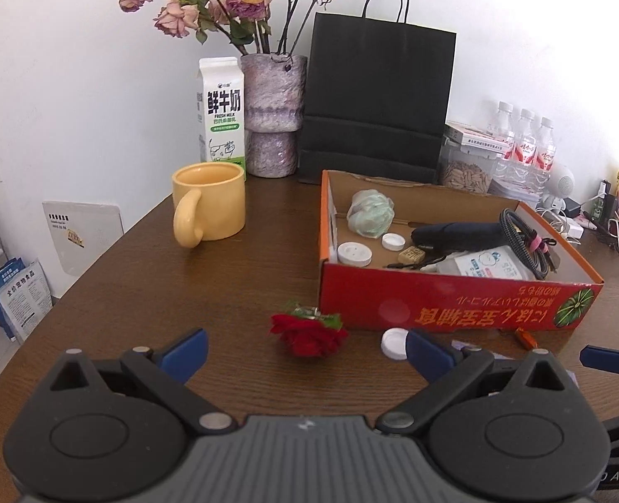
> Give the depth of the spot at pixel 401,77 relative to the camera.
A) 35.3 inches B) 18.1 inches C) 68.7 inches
B
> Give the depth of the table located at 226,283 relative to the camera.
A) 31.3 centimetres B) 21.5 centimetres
A
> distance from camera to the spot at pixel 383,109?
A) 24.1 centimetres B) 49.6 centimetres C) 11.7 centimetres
B
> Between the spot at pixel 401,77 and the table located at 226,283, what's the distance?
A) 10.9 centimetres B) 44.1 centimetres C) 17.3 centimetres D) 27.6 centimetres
B
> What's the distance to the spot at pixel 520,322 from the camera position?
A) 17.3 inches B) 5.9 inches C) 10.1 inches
C
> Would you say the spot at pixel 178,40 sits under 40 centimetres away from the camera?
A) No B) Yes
A
